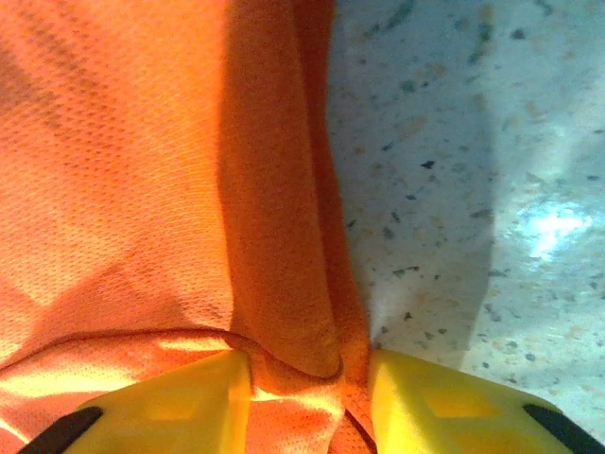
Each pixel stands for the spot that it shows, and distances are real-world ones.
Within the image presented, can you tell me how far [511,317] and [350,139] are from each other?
5.0 centimetres

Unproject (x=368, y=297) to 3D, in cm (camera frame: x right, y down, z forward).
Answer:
(1.4, 1.5, 8.2)

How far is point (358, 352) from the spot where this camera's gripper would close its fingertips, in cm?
1.4

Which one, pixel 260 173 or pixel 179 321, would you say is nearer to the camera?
pixel 260 173

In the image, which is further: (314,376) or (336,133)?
(314,376)

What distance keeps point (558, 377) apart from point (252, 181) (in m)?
0.080

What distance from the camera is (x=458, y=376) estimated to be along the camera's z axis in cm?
7.3

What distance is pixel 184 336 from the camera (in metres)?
0.094

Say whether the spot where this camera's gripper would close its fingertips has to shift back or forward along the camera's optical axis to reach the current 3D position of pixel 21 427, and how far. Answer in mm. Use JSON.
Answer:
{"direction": "forward", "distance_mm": 23}

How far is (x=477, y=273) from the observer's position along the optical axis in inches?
2.86

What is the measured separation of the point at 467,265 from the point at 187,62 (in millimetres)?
63

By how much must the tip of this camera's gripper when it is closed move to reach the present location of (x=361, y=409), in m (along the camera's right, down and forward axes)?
(0.014, 0.012, 0.003)

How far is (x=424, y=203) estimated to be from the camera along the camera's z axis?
0.068m

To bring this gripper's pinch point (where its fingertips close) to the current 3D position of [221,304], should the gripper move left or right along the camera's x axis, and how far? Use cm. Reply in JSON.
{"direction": "left", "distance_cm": 2.1}

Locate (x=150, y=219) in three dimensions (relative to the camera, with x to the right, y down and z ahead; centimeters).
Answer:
(-3.3, -0.2, 7.9)

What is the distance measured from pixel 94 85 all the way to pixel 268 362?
2.71 inches

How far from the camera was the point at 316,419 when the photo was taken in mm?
96

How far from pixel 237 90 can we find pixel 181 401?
0.190ft

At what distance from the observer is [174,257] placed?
8.3 centimetres

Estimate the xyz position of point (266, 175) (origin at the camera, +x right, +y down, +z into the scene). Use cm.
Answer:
(-0.7, -1.0, 6.6)

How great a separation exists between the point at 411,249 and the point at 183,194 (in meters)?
0.047

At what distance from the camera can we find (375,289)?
8.0 centimetres

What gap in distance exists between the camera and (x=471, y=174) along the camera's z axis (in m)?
0.063

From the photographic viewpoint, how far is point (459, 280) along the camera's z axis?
7.4cm
